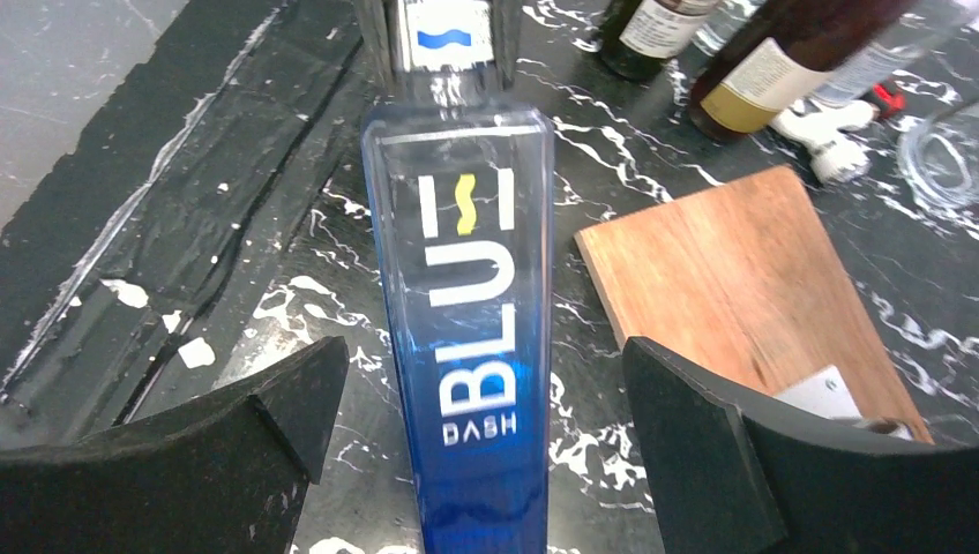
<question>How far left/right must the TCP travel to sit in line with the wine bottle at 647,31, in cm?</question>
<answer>right by 12.8 cm</answer>
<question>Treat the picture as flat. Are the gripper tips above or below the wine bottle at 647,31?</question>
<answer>below</answer>
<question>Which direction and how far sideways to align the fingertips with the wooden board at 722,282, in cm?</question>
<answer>right by 18.8 cm</answer>
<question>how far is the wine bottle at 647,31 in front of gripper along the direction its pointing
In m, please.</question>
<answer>0.315 m</answer>
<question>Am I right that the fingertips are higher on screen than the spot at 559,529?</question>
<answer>yes</answer>
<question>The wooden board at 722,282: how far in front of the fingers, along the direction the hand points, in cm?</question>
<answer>17.1 cm</answer>
